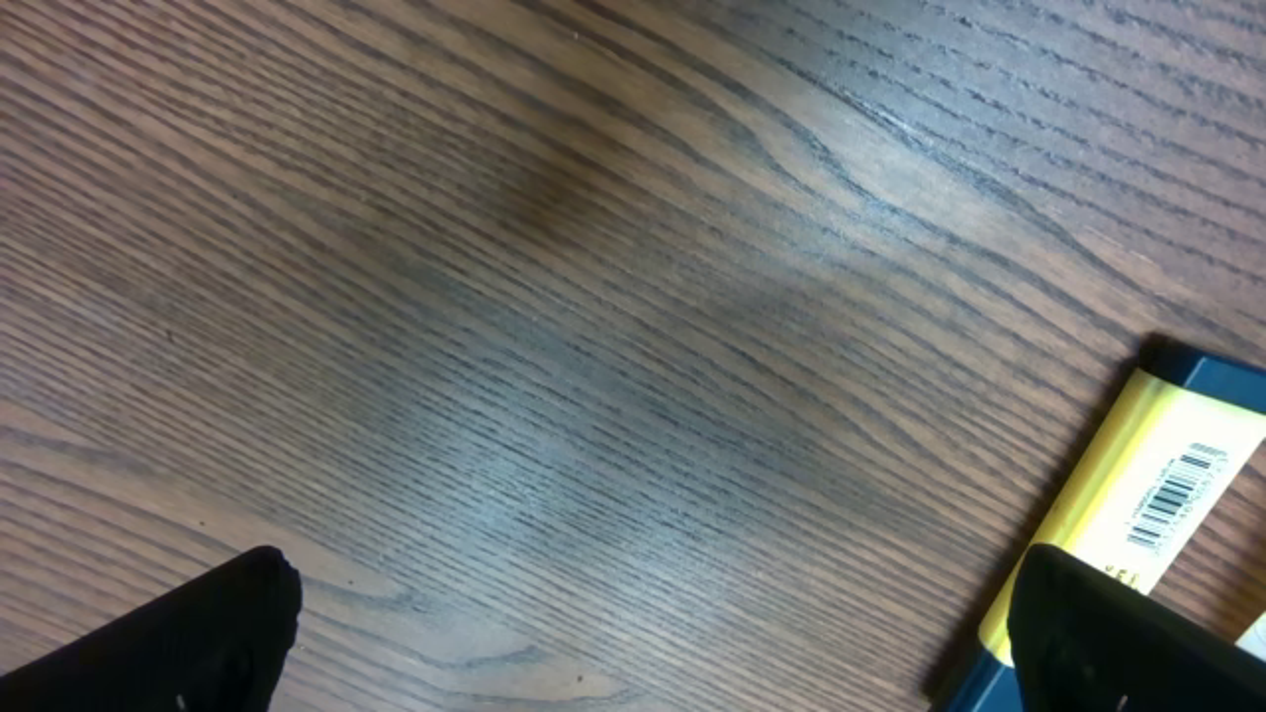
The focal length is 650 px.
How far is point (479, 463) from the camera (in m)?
0.165
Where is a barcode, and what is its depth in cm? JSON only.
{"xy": [1189, 471], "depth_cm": 13.2}
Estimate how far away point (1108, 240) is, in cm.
13.2
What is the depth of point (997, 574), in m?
0.162
